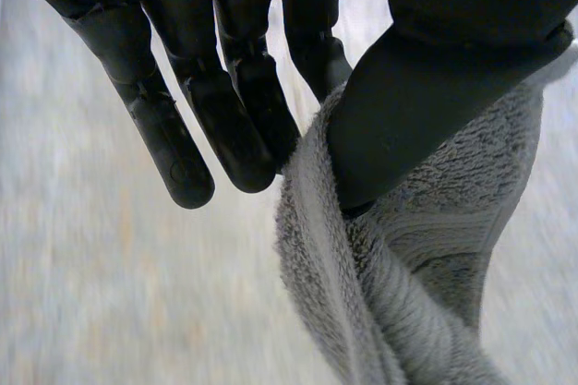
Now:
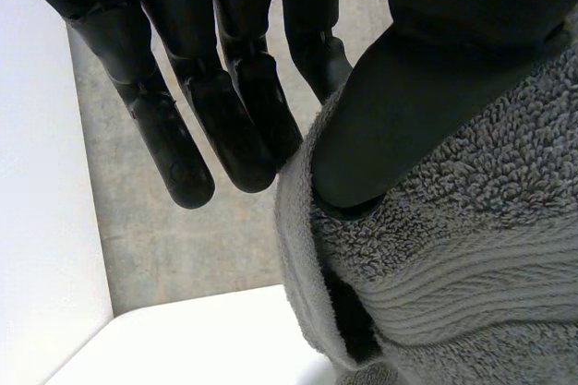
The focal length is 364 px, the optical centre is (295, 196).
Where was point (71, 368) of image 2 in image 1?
out of view
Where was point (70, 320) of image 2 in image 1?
out of view
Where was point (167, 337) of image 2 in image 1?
out of view
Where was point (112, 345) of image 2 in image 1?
out of view
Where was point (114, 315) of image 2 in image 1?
out of view
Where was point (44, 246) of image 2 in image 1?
out of view
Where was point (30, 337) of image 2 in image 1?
out of view
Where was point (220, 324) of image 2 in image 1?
out of view
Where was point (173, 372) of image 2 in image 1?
out of view
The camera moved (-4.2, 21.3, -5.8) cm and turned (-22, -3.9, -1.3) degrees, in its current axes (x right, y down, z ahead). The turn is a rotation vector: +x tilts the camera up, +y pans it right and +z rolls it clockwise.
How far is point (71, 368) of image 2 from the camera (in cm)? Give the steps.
In image 1: out of view, so can't triangulate
Estimated depth ≈ 47.4 cm
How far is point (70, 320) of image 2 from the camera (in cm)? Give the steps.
In image 1: out of view, so can't triangulate
Estimated depth ≈ 53.2 cm
